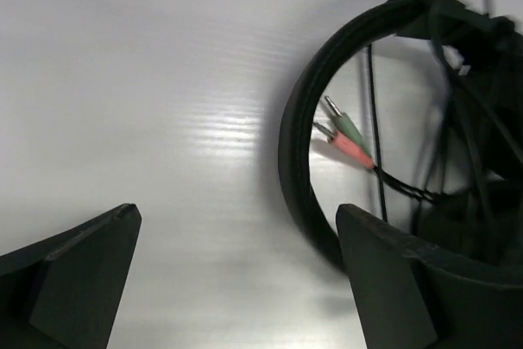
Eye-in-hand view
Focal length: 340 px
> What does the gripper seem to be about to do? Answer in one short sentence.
It seems to be moving in to pick up the black item with cables on the table.
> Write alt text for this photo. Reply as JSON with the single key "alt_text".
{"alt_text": "Two dark gripper fingers above a pale, shiny surface, with a curved black band, black cables and a green and a pink audio plug on the right."}
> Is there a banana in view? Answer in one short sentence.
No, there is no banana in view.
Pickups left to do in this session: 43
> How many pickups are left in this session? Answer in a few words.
43 pickups
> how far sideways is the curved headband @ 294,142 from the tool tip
1.1 inches to the right
